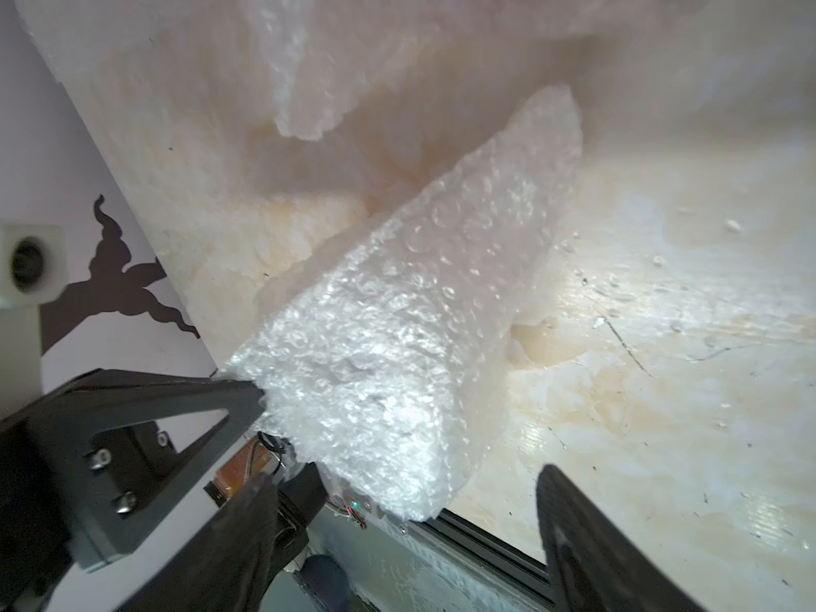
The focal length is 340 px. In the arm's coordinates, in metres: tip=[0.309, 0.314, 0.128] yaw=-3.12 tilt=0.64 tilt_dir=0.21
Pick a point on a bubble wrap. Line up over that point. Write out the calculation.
Bubble wrap: at (375, 351)
Spot straight below the gripper: (475, 397)
Error right in the image ~ -0.036 m
Error up in the image ~ 0.009 m
Image right, in the arm's axes = (cos(yaw), sin(yaw)) = (cos(-3.12), sin(-3.12)) = (-1.000, -0.022)
Image up, in the arm's axes = (-sin(yaw), cos(yaw)) = (0.022, -1.000)
Move = error right * image right + error up * image up = -0.036 * (-1.000, -0.022) + 0.009 * (0.022, -1.000) = (0.036, -0.008) m
New position = tip + move = (0.309, 0.314) + (0.036, -0.008) = (0.345, 0.306) m
Length of the move = sqrt(0.036**2 + (-0.008)**2) = 0.037 m
Already lined up (within 0.02 m)? 0.037 >= 0.02, so no
